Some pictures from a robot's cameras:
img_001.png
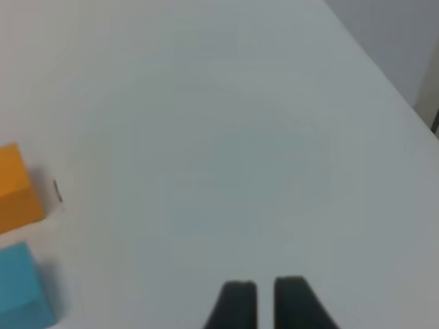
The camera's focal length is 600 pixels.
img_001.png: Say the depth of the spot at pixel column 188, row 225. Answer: about 409 mm
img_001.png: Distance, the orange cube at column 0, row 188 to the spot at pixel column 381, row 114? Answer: about 281 mm
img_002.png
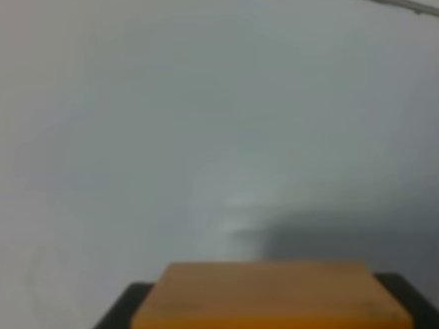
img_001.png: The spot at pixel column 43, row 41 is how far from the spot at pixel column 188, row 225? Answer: about 241 mm
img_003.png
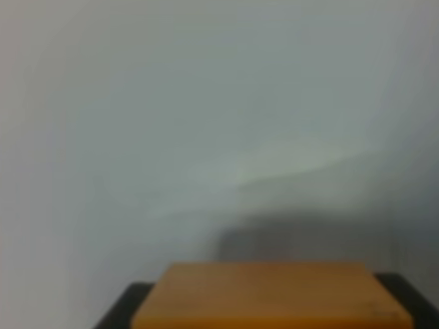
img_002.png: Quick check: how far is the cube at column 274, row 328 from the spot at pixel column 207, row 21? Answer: about 116 mm
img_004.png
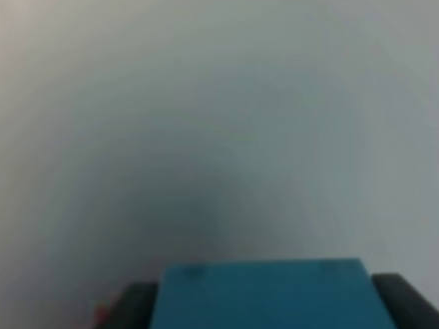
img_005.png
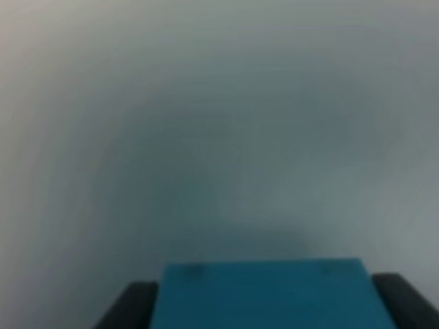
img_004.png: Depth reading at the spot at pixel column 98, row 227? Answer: about 255 mm
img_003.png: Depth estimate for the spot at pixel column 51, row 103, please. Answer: about 166 mm
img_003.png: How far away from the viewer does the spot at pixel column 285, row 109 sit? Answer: about 147 mm
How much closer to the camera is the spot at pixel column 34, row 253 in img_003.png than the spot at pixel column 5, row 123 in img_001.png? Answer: 310 mm
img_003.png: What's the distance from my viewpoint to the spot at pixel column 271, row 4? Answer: about 146 mm
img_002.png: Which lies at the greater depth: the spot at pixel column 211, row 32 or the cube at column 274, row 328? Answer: the spot at pixel column 211, row 32
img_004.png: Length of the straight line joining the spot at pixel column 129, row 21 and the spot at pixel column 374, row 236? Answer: about 160 mm
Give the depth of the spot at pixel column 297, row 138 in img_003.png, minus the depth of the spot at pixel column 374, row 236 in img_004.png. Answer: -157 mm
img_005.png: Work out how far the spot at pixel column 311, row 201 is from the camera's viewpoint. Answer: about 171 mm
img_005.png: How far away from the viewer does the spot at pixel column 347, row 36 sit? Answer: about 167 mm
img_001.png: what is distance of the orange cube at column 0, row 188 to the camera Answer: about 388 mm
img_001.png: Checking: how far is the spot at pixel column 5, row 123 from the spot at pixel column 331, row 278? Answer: about 278 mm
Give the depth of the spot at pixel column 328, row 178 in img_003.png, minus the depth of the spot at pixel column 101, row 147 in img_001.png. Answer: -313 mm
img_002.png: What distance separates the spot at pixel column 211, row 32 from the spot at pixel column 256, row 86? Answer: about 22 mm
